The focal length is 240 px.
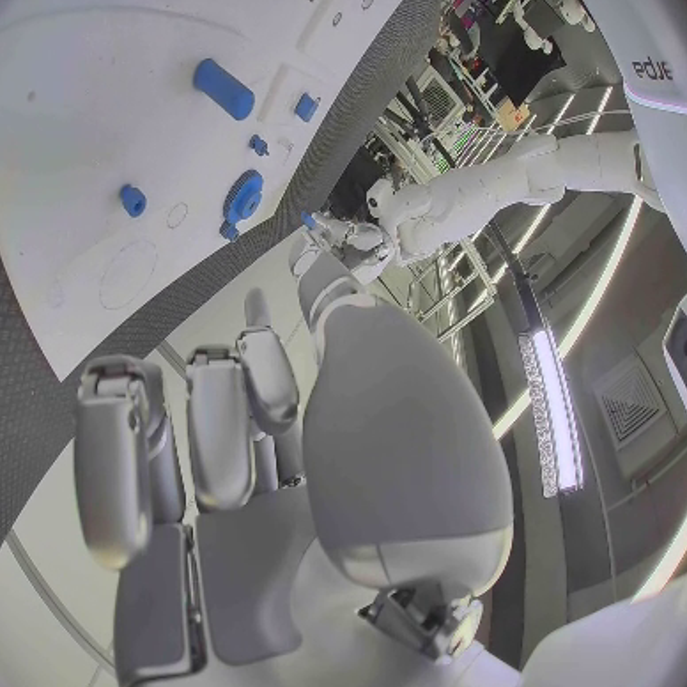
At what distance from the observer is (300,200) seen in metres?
0.538

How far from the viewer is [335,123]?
375 millimetres

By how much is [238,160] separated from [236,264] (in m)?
0.249

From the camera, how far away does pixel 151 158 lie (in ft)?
0.354

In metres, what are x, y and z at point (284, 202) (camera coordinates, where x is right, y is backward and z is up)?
(-0.118, -0.451, 0.233)

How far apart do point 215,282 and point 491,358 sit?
3123 millimetres

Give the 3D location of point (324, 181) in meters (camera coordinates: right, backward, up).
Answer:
(-0.046, -0.611, 0.363)

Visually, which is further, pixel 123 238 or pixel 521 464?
pixel 521 464

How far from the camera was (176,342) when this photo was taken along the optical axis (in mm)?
861

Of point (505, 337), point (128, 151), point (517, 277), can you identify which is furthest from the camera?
point (505, 337)

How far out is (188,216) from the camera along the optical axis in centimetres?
19.6

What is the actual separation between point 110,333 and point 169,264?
0.293 ft

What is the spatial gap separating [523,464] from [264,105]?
9.272 feet

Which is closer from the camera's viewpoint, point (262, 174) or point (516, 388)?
point (262, 174)

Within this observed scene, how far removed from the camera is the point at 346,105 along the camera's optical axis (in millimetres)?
354

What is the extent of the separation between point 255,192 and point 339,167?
0.461 m

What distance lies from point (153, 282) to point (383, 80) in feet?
1.744

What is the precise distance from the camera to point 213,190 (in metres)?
0.207

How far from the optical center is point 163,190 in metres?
0.141

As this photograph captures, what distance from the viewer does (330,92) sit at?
0.873 ft

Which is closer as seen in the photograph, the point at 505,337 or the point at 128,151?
the point at 128,151

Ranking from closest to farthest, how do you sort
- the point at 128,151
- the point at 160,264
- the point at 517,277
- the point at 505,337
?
the point at 128,151 → the point at 160,264 → the point at 517,277 → the point at 505,337

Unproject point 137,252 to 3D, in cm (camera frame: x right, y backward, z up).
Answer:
(-17.7, -15.3, 6.5)
